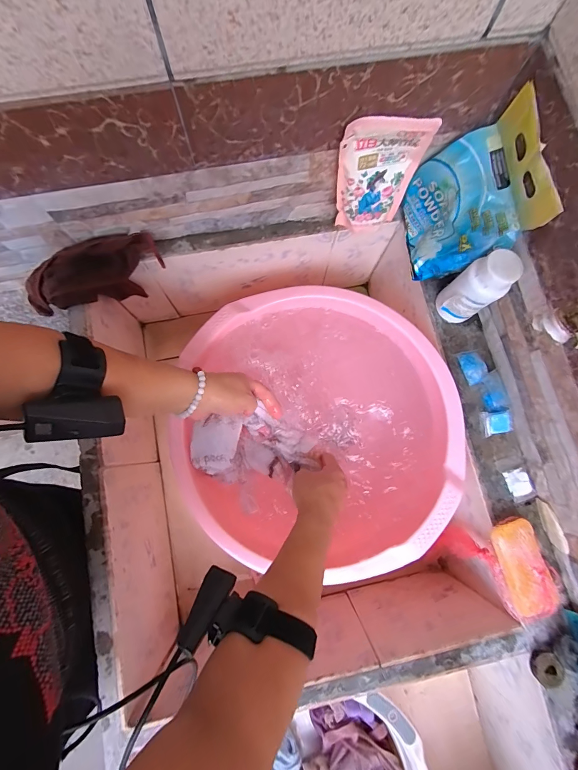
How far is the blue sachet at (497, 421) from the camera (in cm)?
46.4
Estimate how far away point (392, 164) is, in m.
0.432
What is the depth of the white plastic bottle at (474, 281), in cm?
44.9
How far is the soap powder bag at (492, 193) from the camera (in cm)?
43.3
